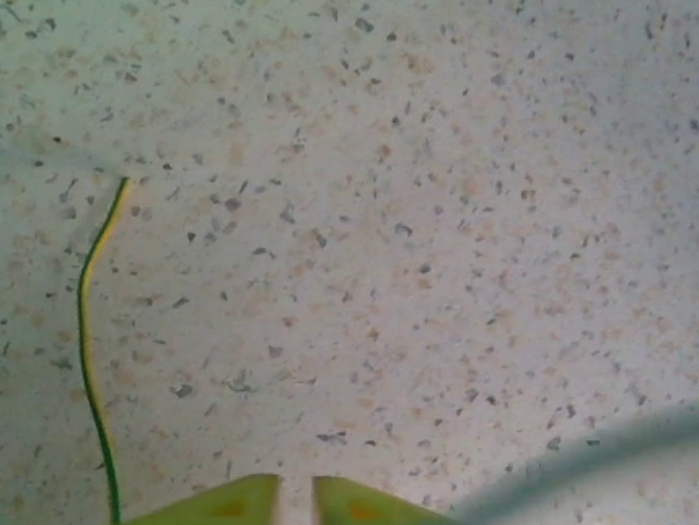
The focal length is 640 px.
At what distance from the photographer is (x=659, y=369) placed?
0.590 ft

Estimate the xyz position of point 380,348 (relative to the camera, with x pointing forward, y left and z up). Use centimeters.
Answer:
(14.5, -0.7, -1.9)

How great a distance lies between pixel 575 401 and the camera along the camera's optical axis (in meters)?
0.17

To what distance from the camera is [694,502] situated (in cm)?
17.7

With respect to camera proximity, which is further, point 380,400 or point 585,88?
point 585,88

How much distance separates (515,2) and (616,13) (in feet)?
0.12

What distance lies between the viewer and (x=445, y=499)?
14.5 centimetres

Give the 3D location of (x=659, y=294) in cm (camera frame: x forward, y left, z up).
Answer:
(18.5, -8.6, -0.9)

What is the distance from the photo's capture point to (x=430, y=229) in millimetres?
156

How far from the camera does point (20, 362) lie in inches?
4.42

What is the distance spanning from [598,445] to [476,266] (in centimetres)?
5.6

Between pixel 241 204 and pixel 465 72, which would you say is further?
pixel 465 72

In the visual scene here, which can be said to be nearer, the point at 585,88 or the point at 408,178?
the point at 408,178

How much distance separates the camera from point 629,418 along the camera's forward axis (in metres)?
0.17

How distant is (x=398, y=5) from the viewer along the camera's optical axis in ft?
0.54

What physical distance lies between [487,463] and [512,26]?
0.12 metres

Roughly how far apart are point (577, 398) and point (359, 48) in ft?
0.34
